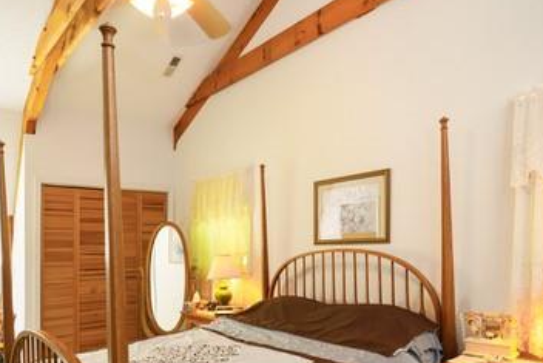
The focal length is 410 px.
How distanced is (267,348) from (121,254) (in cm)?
174

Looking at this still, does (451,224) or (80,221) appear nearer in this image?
(451,224)

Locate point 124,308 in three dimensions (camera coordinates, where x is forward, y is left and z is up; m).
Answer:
(1.06, 0.41, -0.35)

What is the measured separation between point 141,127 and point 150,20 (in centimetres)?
154

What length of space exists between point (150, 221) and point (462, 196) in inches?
138

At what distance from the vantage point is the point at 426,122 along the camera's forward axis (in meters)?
3.04

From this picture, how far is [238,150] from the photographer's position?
4397 millimetres

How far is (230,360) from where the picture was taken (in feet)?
7.43

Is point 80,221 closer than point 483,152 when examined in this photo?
No

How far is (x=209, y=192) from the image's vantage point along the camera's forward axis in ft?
15.1

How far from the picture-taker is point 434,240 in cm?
294

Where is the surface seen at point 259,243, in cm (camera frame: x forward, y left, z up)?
(409, 14, -62)

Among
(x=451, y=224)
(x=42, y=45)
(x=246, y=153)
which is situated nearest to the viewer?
(x=451, y=224)

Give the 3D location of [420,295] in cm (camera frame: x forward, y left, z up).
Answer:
(292, -95, -77)

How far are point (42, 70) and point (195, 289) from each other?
9.20 ft

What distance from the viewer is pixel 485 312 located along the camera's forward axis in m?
2.56

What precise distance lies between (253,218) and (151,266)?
149 cm

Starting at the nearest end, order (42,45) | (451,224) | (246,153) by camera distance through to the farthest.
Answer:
(451,224) < (42,45) < (246,153)

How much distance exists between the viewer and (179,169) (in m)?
5.26

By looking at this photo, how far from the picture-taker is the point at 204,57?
15.0 feet

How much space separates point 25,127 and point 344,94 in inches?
126

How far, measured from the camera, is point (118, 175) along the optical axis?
44.9 inches

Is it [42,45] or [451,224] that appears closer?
[451,224]
